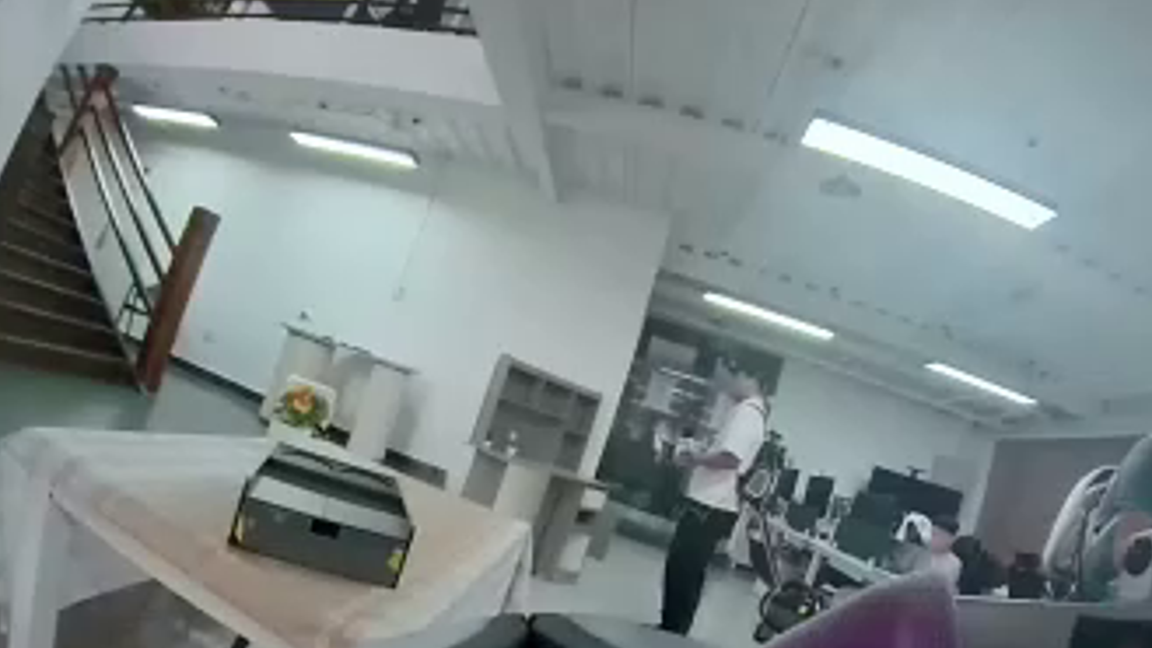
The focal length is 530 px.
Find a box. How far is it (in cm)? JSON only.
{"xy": [327, 509], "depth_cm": 59.6}
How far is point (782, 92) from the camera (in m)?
2.332
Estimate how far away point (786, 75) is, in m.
2.201
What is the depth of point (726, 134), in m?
2.747
